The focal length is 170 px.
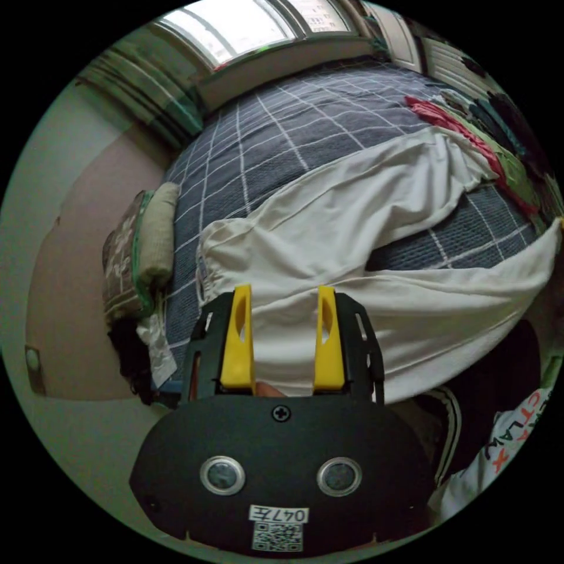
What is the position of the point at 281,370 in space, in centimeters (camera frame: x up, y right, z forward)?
(-14.5, -0.5, 26.4)

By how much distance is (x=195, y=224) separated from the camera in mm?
502

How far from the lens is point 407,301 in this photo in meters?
0.23

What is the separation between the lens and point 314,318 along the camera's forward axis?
0.892 feet

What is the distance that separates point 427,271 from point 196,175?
0.94 metres

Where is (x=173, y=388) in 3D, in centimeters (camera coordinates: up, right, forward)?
(-29.9, -32.4, 36.4)

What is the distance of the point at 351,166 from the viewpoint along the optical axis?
325 mm

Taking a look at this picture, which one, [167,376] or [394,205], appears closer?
[394,205]

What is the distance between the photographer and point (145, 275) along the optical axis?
0.41 meters

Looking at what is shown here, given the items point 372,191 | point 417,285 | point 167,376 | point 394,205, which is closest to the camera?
point 417,285

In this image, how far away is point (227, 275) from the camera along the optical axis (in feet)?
1.11

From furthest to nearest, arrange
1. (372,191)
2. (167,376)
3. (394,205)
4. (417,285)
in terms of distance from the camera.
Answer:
(167,376), (372,191), (394,205), (417,285)

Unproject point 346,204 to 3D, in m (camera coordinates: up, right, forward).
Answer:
(0.173, 0.132, 0.311)

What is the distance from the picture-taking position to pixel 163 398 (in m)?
0.40

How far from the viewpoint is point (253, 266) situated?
1.113 ft

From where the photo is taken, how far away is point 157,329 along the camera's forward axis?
0.42m

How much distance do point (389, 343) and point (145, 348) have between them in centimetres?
67.7

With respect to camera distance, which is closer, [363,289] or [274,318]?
[363,289]

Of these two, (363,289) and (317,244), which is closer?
(363,289)

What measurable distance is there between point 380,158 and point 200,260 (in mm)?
532

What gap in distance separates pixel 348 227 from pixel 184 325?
0.48 metres

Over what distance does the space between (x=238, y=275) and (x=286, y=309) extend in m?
0.13

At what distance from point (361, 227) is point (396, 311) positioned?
0.17 meters
